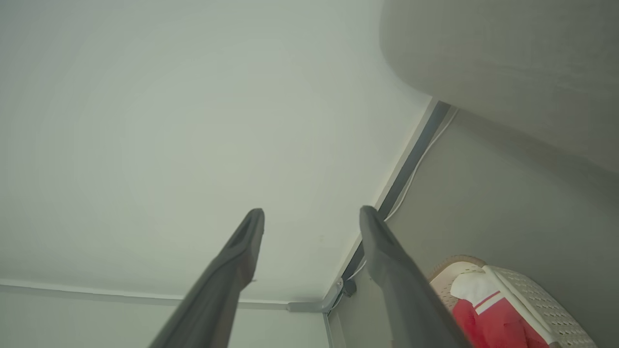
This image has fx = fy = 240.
Give me the depth of the surface at (x=464, y=36). Report lengths in centimeters. Tell me briefly.
Answer:
Looking through the camera, the surface at (x=464, y=36) is about 22.6 cm away.
Give me the depth of the surface at (x=239, y=275). Report lengths in centimeters. Tell me briefly.
Answer:
Looking through the camera, the surface at (x=239, y=275) is about 8.2 cm away.
Give me the depth of the surface at (x=273, y=334). Report lengths in centimeters. Tell me briefly.
Answer:
Looking through the camera, the surface at (x=273, y=334) is about 94.6 cm away.
